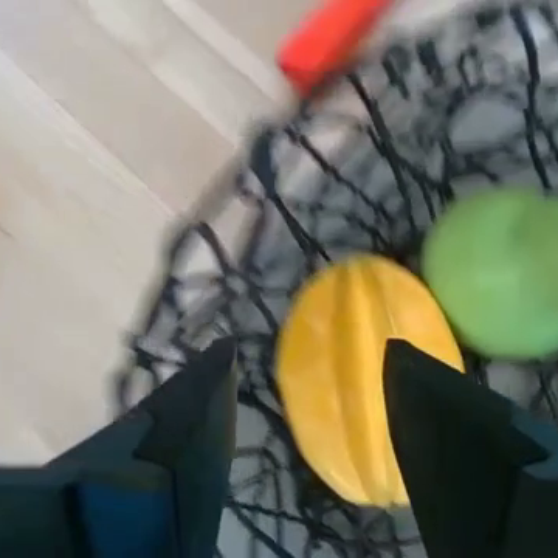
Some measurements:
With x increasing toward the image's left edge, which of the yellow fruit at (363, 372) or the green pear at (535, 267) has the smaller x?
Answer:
the green pear
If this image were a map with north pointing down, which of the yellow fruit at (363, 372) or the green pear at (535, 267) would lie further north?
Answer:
the yellow fruit
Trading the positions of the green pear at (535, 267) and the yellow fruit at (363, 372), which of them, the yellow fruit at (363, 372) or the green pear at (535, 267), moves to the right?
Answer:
the yellow fruit
